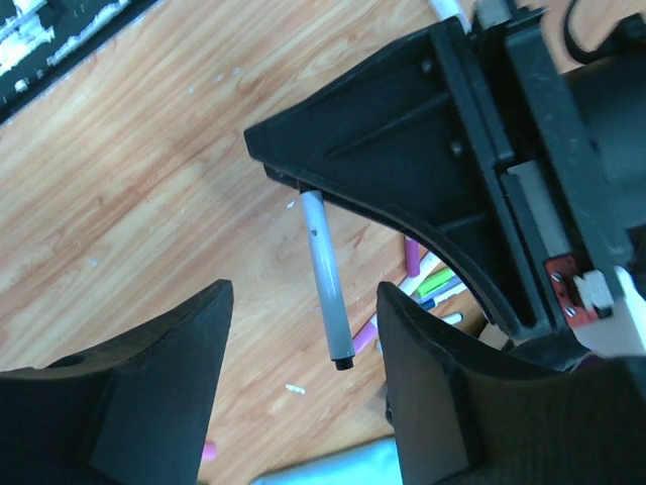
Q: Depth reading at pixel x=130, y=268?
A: Measured from the camera, pixel x=130, y=268 is 9.5 inches away.
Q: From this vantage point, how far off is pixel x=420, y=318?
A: Pixel x=420, y=318 is at a depth of 4.1 inches.
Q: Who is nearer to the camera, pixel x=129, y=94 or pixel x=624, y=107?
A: Checking pixel x=129, y=94 against pixel x=624, y=107, the one with less depth is pixel x=624, y=107.
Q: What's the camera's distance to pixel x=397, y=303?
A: In this image, the depth of pixel x=397, y=303 is roughly 4.6 inches.
